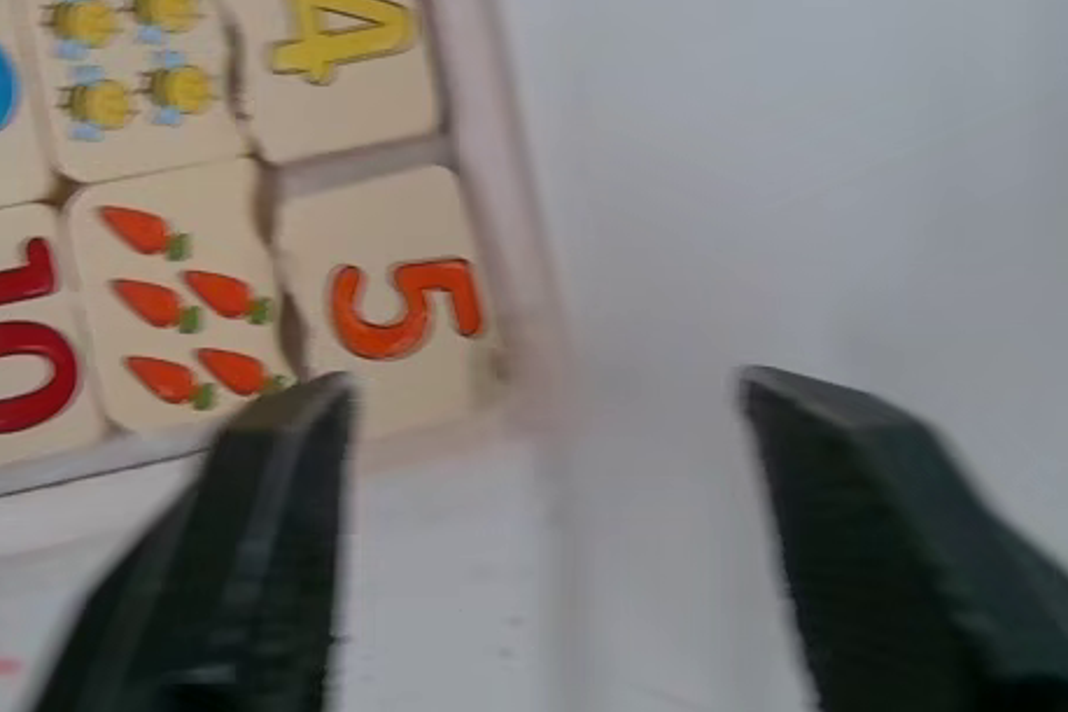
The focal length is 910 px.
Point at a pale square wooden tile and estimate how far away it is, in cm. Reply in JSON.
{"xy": [378, 253], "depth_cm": 13.0}
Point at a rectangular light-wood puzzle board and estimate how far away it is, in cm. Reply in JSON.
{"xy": [115, 127], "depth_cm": 12.6}
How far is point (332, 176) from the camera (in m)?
0.13
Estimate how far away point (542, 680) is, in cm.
13.3
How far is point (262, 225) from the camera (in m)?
0.13
